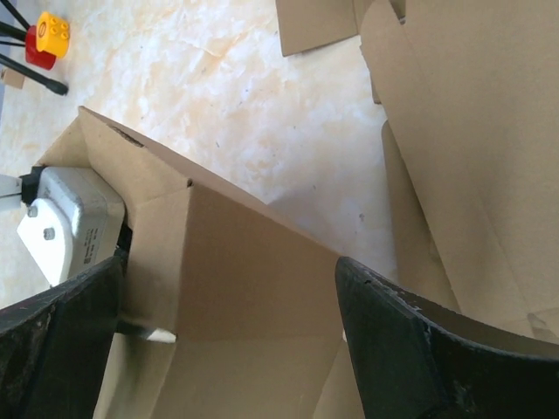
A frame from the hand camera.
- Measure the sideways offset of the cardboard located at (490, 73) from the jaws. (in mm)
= 150 to the right
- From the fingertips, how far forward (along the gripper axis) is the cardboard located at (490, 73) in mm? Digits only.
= 121
